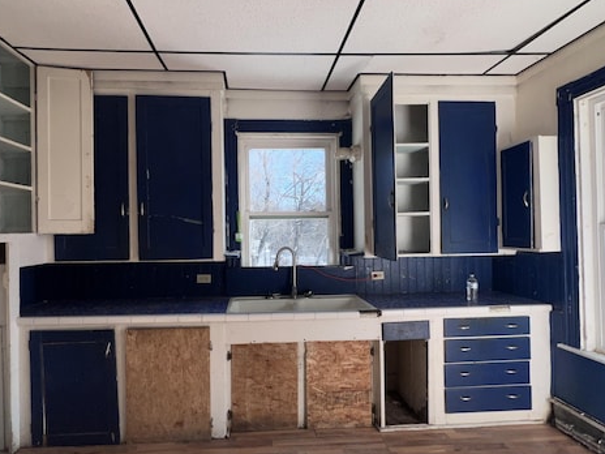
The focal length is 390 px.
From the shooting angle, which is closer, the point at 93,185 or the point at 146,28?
the point at 146,28

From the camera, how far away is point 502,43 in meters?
2.55

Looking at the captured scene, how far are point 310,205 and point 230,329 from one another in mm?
1265

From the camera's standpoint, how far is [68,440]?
2.36 m

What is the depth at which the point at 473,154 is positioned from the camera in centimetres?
304

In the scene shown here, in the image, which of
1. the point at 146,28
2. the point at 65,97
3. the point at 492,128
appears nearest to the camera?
the point at 146,28

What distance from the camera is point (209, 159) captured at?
9.16 ft

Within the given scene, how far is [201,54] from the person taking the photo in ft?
8.15

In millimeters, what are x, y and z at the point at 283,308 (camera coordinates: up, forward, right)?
(-641, 3061, -157)

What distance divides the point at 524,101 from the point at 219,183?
2.33 meters

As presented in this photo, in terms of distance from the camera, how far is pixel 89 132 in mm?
2636

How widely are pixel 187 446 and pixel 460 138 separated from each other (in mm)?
2850

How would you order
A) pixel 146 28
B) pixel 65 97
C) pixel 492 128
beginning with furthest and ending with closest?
1. pixel 492 128
2. pixel 65 97
3. pixel 146 28

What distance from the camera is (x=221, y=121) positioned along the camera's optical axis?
9.30 feet

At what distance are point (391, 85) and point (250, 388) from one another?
6.97ft

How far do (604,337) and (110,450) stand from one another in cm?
316

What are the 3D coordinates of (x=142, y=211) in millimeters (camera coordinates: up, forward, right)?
(105, 2733, -1148)

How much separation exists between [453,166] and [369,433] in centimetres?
197

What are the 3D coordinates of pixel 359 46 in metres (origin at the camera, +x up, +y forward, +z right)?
(1.11, 2.48, 0.34)

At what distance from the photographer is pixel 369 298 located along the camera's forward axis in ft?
10.3

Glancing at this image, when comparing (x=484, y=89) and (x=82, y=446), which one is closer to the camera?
(x=82, y=446)

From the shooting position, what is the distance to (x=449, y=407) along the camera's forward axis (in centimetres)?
272

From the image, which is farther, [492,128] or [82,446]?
[492,128]
